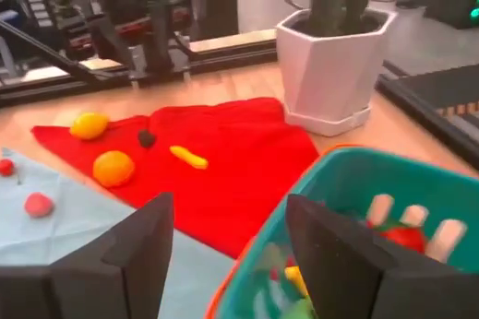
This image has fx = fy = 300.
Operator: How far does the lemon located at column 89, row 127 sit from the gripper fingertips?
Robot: 16.4 in in a straight line.
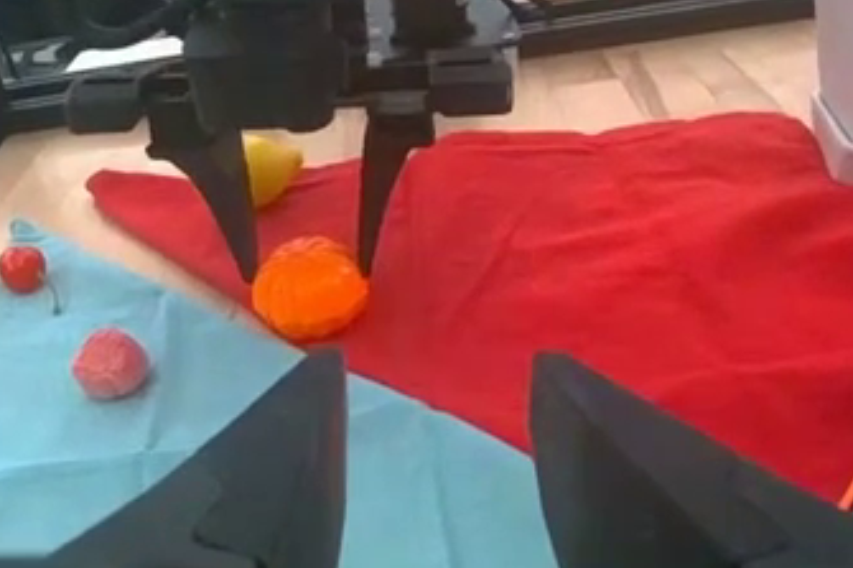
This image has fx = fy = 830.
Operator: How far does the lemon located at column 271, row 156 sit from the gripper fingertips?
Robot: 14.9 in in a straight line.
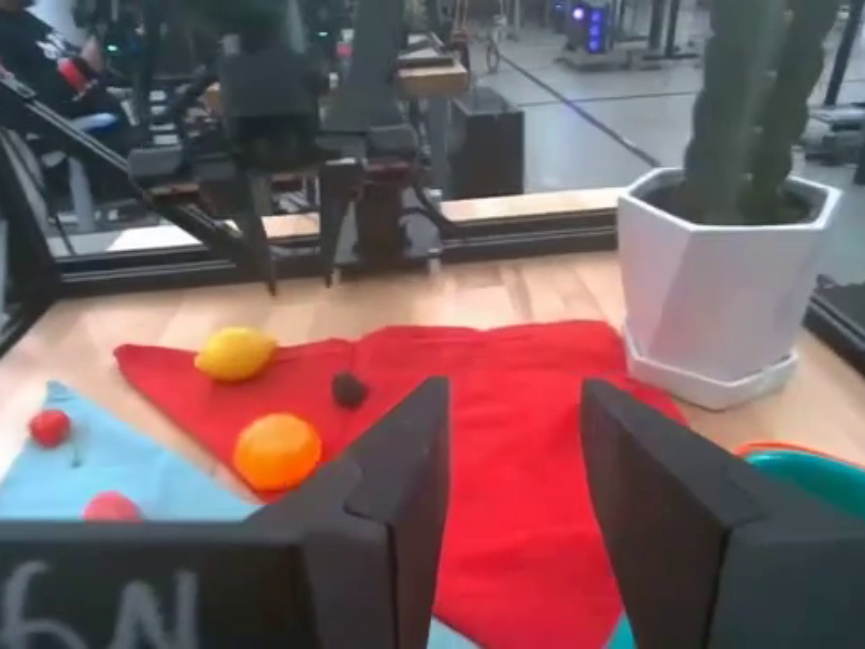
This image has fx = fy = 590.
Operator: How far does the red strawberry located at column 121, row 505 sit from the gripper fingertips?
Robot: 12.6 in in a straight line.
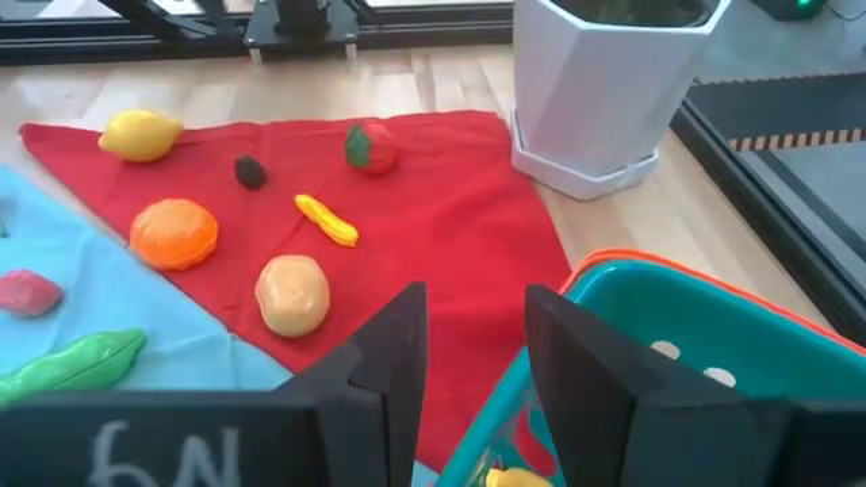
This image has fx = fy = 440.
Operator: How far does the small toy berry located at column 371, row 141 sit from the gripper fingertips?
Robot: 10.4 in in a straight line.
